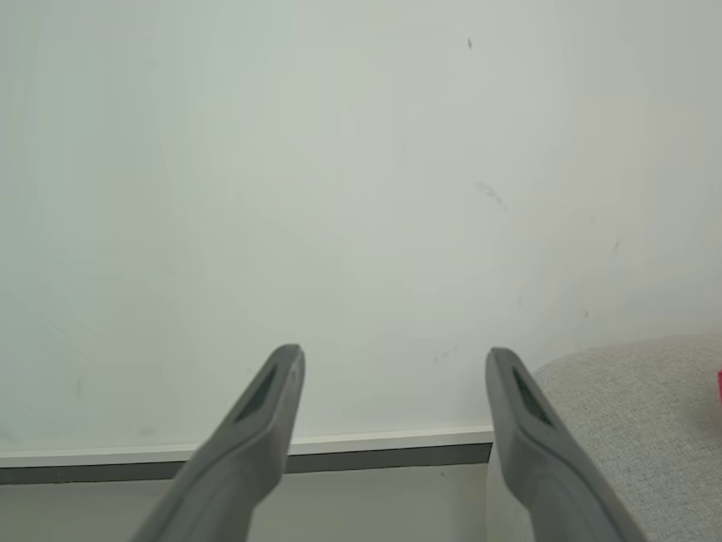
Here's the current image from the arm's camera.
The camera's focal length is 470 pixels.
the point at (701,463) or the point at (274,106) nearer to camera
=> the point at (701,463)
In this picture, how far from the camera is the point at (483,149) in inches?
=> 21.6 in
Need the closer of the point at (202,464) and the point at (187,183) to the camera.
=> the point at (202,464)
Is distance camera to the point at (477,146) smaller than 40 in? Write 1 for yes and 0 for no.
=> 1
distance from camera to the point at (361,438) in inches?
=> 27.7 in
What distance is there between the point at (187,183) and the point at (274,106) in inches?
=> 5.7 in
